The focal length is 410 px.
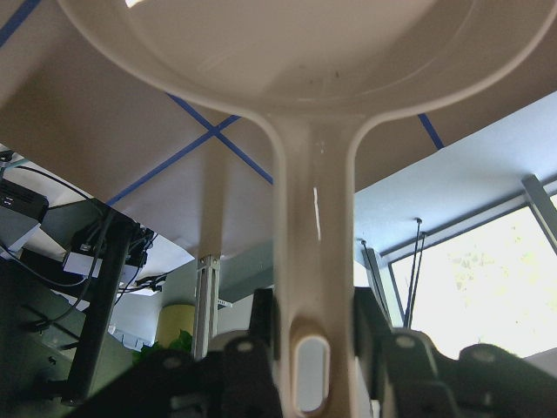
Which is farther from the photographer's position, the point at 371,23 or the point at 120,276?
the point at 120,276

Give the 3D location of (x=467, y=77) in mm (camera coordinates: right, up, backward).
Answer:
(72, 52, -160)

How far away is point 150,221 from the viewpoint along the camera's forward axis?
69.9 centimetres

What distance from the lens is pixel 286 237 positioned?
5.79 inches

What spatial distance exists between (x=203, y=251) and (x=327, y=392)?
66.2 cm

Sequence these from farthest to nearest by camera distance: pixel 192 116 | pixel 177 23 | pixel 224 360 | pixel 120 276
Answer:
pixel 120 276 → pixel 192 116 → pixel 177 23 → pixel 224 360

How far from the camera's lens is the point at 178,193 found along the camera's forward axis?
647 millimetres

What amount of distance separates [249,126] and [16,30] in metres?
0.279

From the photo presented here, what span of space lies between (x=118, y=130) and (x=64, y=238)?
334mm

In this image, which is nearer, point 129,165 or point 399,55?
point 399,55

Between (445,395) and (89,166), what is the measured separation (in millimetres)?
602

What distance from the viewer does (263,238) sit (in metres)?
0.763

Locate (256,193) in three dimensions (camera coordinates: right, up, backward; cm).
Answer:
(-4.7, 2.4, -66.3)

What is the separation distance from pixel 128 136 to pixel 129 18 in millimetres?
405

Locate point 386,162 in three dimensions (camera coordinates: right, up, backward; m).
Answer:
(0.158, 0.072, -0.634)

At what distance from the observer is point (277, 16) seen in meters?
0.184

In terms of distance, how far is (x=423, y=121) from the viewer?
57.9 centimetres

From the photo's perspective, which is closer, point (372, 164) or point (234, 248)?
point (372, 164)

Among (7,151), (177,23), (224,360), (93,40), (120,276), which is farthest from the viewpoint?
(120,276)

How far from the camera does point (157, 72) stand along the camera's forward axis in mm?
158

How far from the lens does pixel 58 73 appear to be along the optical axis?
470 mm

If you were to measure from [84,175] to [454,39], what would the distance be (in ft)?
1.836

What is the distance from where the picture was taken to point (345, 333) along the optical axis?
140 millimetres
